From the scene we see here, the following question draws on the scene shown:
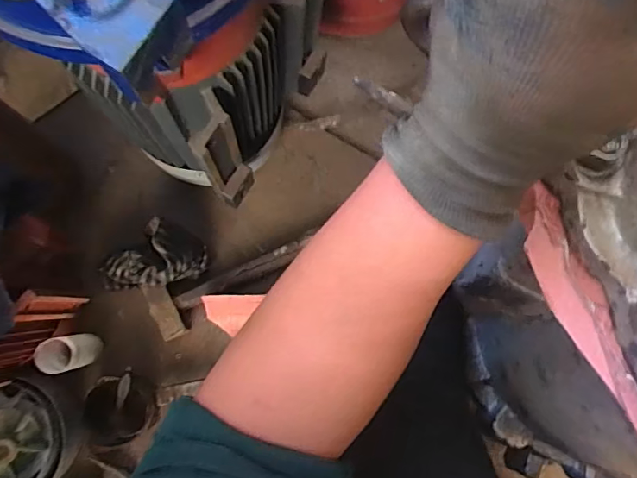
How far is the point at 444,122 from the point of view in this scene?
0.707 ft

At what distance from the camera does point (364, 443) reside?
43.5 cm

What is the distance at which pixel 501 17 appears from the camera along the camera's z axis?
16.3 cm

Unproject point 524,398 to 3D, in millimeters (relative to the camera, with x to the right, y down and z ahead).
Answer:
(208, 161, 519)

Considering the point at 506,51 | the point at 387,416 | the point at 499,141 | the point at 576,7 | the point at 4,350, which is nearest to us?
the point at 576,7

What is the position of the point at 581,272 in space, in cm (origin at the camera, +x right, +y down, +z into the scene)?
(15.3, 1.9, 29.9)

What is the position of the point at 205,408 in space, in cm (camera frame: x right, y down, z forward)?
(-6.6, 9.9, 30.2)

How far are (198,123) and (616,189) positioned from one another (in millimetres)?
473

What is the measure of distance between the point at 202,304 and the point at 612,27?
75.0 cm

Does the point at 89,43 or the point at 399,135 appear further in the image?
the point at 89,43

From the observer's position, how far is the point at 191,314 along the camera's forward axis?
2.719ft

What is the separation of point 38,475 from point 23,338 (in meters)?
0.24

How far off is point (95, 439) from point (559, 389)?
0.67 m

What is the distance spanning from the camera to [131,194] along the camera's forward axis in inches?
35.13

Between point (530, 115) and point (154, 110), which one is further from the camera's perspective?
point (154, 110)

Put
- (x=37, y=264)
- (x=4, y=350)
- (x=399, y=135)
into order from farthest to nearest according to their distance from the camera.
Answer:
(x=37, y=264) → (x=4, y=350) → (x=399, y=135)

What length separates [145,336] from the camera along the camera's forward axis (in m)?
0.87

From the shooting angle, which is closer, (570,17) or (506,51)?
(570,17)

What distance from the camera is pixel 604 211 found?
28.9 cm

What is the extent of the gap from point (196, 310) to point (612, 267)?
2.168 feet

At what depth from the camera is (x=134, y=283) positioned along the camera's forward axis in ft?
2.69

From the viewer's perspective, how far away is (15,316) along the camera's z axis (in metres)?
0.57

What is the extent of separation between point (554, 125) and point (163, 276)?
2.198 ft
